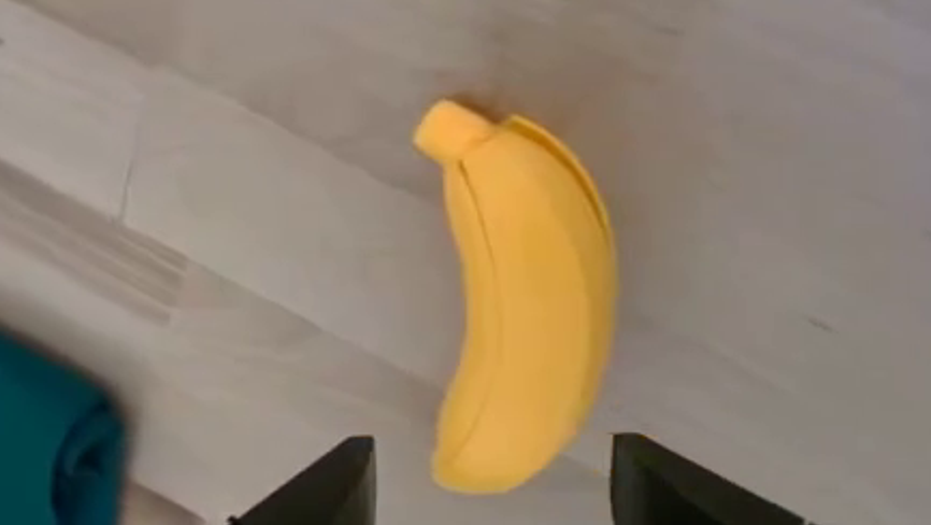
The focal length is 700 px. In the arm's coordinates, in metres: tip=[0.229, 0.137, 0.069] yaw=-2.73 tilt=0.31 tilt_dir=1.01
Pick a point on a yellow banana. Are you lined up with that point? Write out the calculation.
Yellow banana: pixel (519, 295)
Spot straight below the gripper: (531, 315)
Error right in the picture ≈ -0.004 m
Error up in the picture ≈ 0.004 m
Picture right, in the arm's axes = (cos(yaw), sin(yaw)) = (cos(-2.73), sin(-2.73)) = (-0.916, -0.400)
Picture up, in the arm's axes = (-sin(yaw), cos(yaw)) = (0.400, -0.916)
Move = error right × picture right + error up × picture up = -0.004 × (-0.916, -0.400) + 0.004 × (0.400, -0.916) = (0.005, -0.002) m
Goal = tip + move = (0.229, 0.137) + (0.005, -0.002) = (0.234, 0.135) m
Length of the move = √(0.005² + (-0.002)²) = 0.005 m
Lined up (within 0.02 m)? 0.005 < 0.02, so yes
